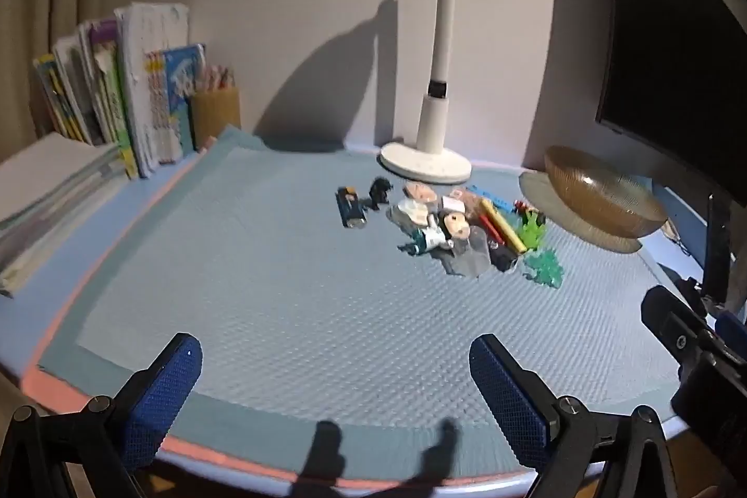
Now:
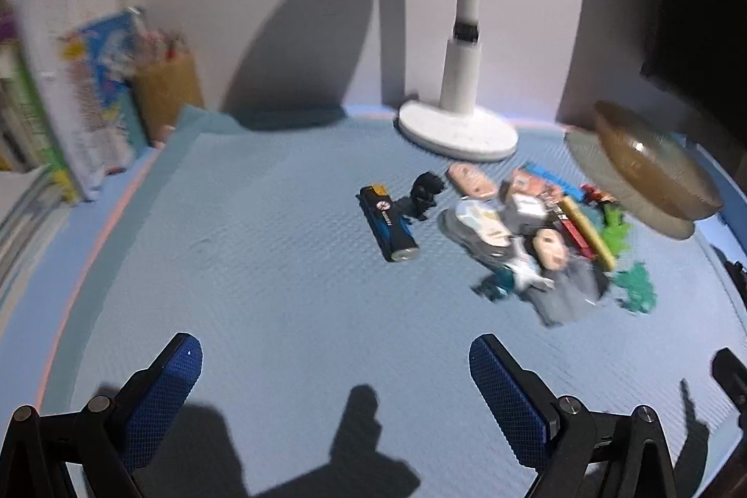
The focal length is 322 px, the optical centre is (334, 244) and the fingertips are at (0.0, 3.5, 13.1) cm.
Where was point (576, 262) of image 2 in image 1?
[486, 242]
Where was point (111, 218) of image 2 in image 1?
[156, 196]
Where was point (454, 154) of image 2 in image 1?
[416, 177]
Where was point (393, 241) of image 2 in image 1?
[350, 215]
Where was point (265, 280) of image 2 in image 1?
[260, 244]
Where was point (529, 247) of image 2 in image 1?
[441, 223]
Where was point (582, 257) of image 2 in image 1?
[495, 243]
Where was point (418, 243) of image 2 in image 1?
[367, 218]
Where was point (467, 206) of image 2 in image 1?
[407, 202]
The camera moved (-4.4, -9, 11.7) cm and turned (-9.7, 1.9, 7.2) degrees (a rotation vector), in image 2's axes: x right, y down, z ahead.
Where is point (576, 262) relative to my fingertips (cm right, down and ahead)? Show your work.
In image 1: (486, 242)
Lens distortion: too large to triangulate
Depth by eye ≈ 20.3 cm
Right of the camera ≈ 19.3 cm
Down from the camera ≈ 1.5 cm
Offset = (right, down, depth) − fingertips = (19.3, 1.5, 20.3) − (0.0, 3.5, 13.1) = (19.3, -2.0, 7.2) cm
Would the fingertips close on that exact spot? no
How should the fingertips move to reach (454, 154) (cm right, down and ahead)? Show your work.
In image 1: (416, 177)
Lens distortion: too large to triangulate
Depth by eye ≈ 31.7 cm
Right of the camera ≈ 12.8 cm
Down from the camera ≈ -9.6 cm
Offset = (right, down, depth) − fingertips = (12.8, -9.6, 31.7) − (0.0, 3.5, 13.1) = (12.8, -13.1, 18.6) cm
Would the fingertips close on that exact spot? no
